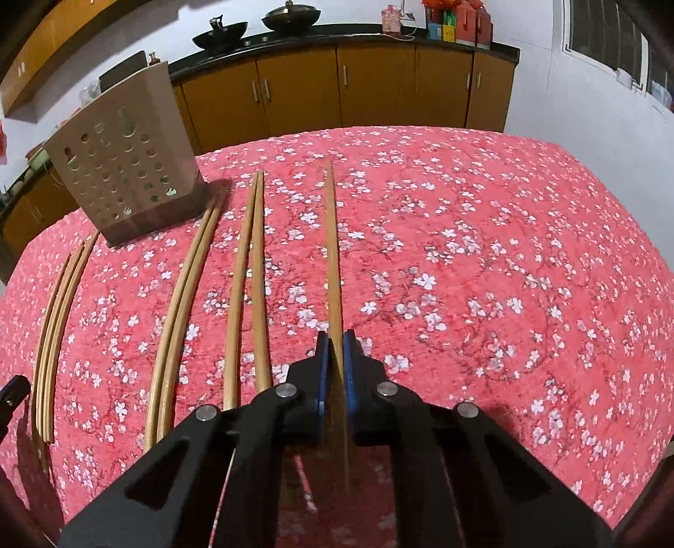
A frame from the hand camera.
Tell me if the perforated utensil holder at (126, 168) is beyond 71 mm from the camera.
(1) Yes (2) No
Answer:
(1) Yes
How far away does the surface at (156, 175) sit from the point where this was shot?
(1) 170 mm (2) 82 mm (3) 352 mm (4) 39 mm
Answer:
(1) 170 mm
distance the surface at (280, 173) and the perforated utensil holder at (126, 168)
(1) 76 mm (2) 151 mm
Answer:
(2) 151 mm
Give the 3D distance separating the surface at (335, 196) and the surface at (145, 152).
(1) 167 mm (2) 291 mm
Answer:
(1) 167 mm
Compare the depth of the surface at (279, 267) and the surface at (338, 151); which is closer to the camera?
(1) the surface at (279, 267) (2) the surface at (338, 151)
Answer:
(1) the surface at (279, 267)
